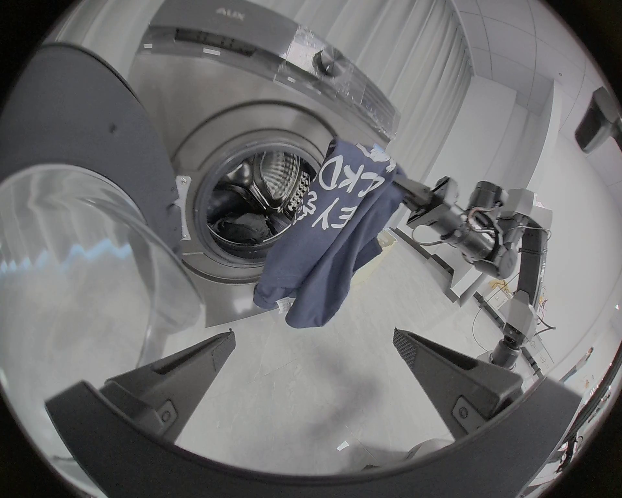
pixel x=382, y=283 depth value (m):
1.209
3D distance between pixel x=280, y=157 and pixel x=195, y=365 (m):
0.673
distance from camera to pixel x=346, y=370 (m):
0.580
pixel x=251, y=331 z distance from camera (m):
0.586
measured distance pixel x=251, y=331 to pixel x=331, y=365 (m):
0.342
